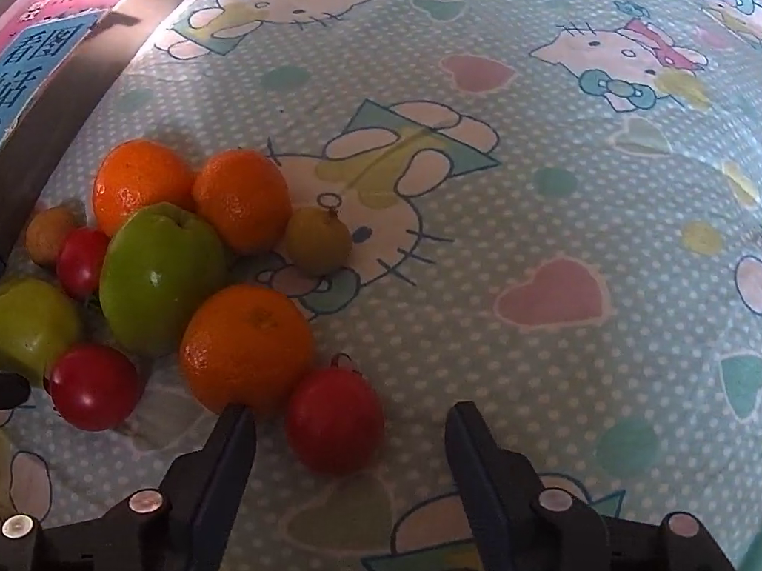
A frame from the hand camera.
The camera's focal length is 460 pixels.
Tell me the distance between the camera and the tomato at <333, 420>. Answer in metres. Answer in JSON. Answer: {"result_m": 0.113}
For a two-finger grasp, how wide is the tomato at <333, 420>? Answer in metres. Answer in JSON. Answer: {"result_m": 0.027}
